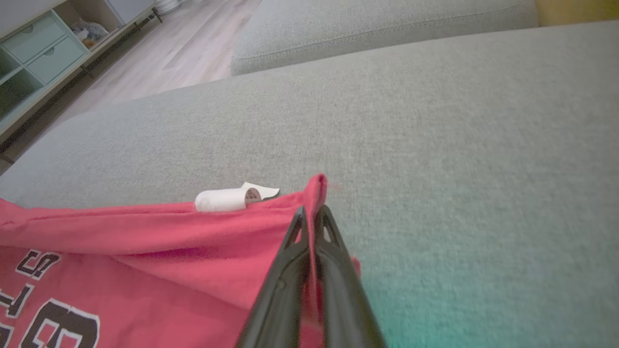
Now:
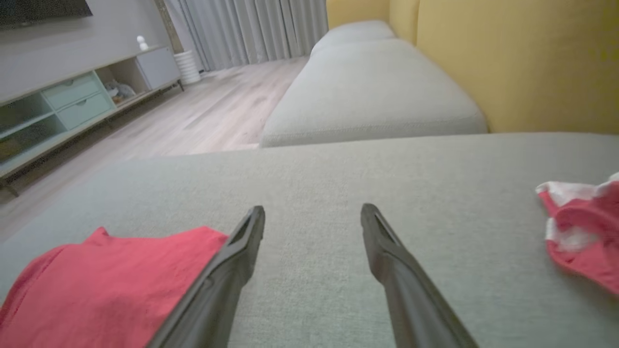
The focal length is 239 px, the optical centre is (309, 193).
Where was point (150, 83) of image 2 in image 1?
[121, 18]
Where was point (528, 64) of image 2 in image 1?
out of view
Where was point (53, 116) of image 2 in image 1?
[23, 71]
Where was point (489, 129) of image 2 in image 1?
[541, 21]
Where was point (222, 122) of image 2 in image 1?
[205, 54]
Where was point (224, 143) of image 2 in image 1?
[208, 80]
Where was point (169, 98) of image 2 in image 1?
[147, 32]
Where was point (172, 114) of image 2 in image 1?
[151, 52]
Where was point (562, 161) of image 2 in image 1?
out of view
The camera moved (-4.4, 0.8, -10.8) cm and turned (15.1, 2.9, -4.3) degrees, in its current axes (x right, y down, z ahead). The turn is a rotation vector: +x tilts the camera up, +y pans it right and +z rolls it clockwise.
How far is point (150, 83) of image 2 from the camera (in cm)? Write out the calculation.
In image 1: (121, 18)
Lens distortion: too large to triangulate
Depth ≈ 226.9 cm
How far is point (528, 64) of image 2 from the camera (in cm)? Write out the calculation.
In image 1: out of view, so can't triangulate
Depth ≈ 42.3 cm
